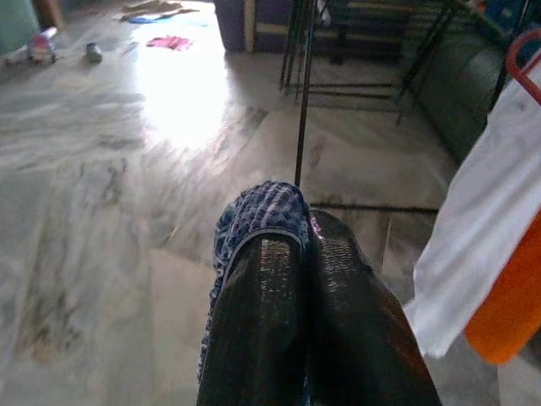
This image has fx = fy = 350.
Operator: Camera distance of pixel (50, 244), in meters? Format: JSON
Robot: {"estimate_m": 0.89}
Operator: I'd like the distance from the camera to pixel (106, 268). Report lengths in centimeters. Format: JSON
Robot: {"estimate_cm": 85}
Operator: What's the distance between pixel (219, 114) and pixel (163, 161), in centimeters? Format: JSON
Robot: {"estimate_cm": 34}
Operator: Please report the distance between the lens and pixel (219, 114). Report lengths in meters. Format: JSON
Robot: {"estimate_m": 1.36}
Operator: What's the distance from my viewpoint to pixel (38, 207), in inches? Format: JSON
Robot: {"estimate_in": 38}
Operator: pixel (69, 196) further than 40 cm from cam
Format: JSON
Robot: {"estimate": true}
